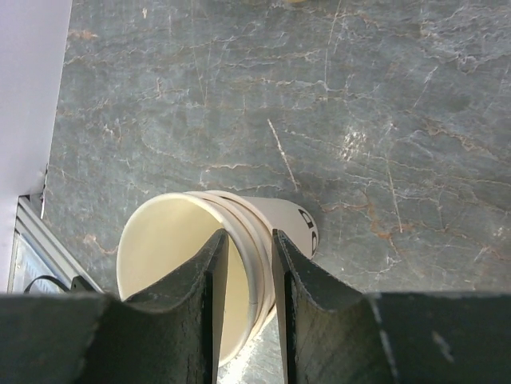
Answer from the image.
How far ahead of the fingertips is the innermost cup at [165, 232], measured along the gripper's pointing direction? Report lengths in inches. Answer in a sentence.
The forward distance from the fingertips along the approach axis to the innermost cup at [165, 232] is 0.9 in.

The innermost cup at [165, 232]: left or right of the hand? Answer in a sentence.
Relative to the end effector, the innermost cup at [165, 232] falls on the left.

